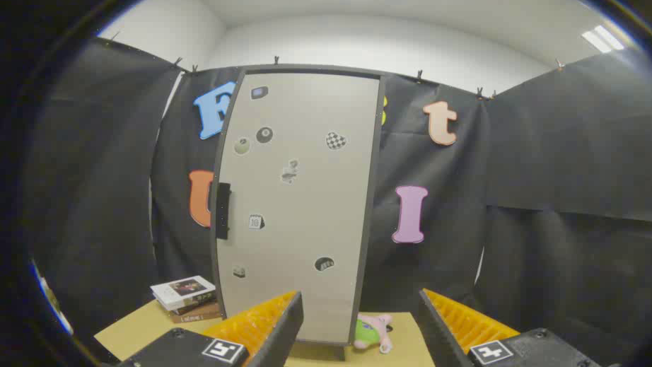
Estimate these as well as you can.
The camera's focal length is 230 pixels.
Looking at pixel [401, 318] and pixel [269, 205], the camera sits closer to pixel [269, 205].
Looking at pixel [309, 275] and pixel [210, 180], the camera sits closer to pixel [309, 275].
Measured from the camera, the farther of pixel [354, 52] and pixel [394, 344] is pixel [354, 52].
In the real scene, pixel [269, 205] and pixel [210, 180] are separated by 701 mm, point to point.
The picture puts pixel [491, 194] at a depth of 986 mm.
